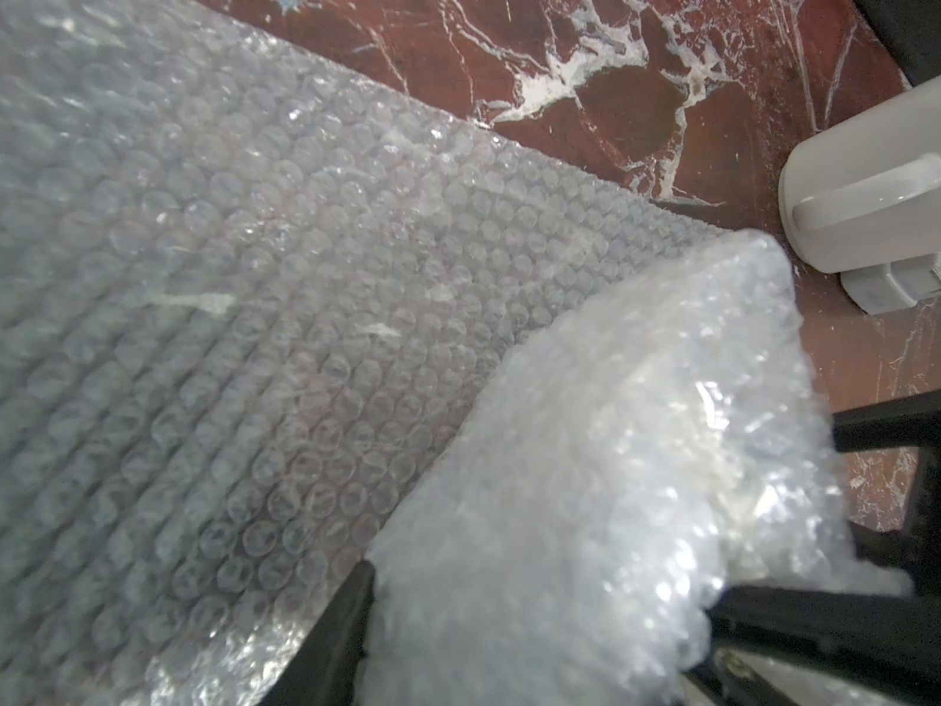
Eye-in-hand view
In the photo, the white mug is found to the right of the gripper.
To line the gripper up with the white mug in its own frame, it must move 71 mm up.
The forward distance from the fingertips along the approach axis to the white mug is 137 mm.
